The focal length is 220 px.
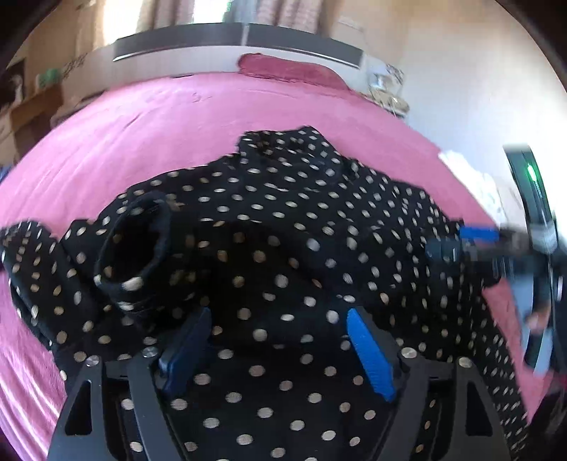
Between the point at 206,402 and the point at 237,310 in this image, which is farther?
the point at 237,310

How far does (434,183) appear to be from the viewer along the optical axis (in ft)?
1.33

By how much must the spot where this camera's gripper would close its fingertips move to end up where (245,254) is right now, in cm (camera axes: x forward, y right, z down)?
(1.2, -2.3, -2.8)

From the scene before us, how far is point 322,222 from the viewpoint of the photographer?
19.2 cm

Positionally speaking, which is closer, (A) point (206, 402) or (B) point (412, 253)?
(A) point (206, 402)

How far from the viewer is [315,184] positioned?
9.64 inches

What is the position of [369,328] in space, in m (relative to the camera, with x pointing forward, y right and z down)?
(0.084, 0.039, 0.037)

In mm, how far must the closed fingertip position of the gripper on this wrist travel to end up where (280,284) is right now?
11

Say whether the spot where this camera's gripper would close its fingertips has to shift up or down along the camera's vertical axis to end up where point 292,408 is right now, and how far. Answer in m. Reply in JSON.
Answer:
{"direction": "down", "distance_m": 0.049}

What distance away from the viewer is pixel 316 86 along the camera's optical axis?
41.46 inches

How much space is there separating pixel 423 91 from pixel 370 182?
198.3 centimetres

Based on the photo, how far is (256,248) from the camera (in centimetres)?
14.8

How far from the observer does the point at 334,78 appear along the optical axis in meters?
1.13

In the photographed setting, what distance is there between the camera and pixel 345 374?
0.11 meters

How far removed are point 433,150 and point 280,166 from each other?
0.78 meters

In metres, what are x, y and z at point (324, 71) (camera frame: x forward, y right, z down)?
(1.126, 0.305, -1.180)

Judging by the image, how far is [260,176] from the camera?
23.3 centimetres

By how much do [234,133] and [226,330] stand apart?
330mm

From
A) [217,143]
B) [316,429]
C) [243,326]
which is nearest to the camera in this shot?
[316,429]

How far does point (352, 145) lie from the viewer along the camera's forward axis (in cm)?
40.9

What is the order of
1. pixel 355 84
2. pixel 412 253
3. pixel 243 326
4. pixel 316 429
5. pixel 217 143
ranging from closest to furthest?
pixel 316 429 < pixel 243 326 < pixel 412 253 < pixel 217 143 < pixel 355 84

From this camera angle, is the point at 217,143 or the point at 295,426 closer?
the point at 295,426

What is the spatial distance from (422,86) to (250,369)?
2.27m

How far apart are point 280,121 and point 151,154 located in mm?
285

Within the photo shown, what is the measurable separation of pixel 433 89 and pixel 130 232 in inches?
85.74

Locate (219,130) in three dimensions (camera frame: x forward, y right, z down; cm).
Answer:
(33.8, -10.7, -20.1)

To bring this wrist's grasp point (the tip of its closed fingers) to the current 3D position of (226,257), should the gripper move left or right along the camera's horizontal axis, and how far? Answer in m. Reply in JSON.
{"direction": "left", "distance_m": 0.034}
